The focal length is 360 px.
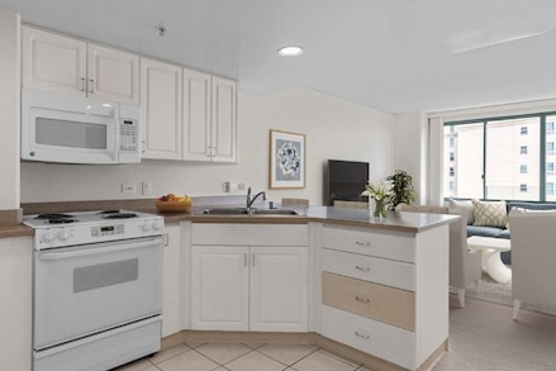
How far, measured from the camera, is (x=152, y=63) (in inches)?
108

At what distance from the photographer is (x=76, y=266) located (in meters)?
1.94

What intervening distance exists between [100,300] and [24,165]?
116 centimetres

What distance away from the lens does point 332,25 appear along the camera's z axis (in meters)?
2.41

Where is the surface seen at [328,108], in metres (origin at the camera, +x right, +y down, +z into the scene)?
(0.70, -1.12, 5.29)

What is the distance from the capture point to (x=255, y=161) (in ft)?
13.6

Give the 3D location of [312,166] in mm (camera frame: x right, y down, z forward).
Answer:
(435, -262, 4985)

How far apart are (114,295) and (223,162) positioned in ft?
5.67

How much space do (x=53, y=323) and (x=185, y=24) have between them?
194 centimetres

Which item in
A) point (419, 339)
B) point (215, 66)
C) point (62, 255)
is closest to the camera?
point (62, 255)

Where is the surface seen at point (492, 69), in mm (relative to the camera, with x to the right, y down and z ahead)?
(2194, -1219, 4037)

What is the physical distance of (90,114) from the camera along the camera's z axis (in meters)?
2.34

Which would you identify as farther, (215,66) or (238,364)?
(215,66)

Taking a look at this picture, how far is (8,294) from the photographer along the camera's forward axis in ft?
5.63

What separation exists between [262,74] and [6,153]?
85.8 inches

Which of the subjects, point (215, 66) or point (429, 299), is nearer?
point (429, 299)

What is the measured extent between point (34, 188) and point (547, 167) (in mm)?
7060

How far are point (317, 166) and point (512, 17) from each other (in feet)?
9.38

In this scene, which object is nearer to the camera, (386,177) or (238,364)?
(238,364)

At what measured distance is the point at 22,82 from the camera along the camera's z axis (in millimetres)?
2029

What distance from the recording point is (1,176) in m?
1.90

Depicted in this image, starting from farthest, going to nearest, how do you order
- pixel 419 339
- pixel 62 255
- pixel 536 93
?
pixel 536 93
pixel 419 339
pixel 62 255

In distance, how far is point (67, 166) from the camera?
2562 millimetres
